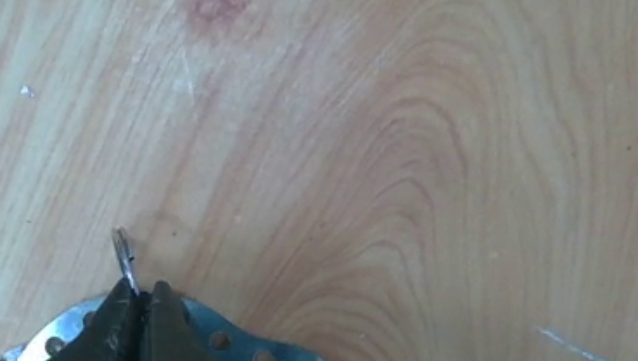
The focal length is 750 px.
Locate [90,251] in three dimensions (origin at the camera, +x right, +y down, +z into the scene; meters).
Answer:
(-0.048, 0.015, 0.151)

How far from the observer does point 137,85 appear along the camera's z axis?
153 millimetres

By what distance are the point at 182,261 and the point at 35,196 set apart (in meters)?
0.034

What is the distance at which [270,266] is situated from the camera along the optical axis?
0.155 m

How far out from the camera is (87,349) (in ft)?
0.329

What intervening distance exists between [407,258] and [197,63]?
0.194 ft

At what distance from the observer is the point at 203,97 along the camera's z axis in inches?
6.08

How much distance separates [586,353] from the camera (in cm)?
16.2

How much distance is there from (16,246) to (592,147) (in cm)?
12.0

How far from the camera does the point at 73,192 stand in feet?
0.495

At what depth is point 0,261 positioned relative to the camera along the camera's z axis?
14.9 centimetres

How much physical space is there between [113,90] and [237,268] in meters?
0.046

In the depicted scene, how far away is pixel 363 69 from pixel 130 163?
0.052 metres

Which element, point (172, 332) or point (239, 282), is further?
point (239, 282)

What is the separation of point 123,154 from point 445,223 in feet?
0.222

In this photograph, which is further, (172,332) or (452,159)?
(452,159)

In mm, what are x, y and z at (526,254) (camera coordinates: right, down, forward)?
(41, 15, 161)

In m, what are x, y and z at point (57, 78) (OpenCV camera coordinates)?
(-0.055, -0.022, 0.151)

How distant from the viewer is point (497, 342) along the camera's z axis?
0.160m

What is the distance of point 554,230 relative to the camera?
0.162m
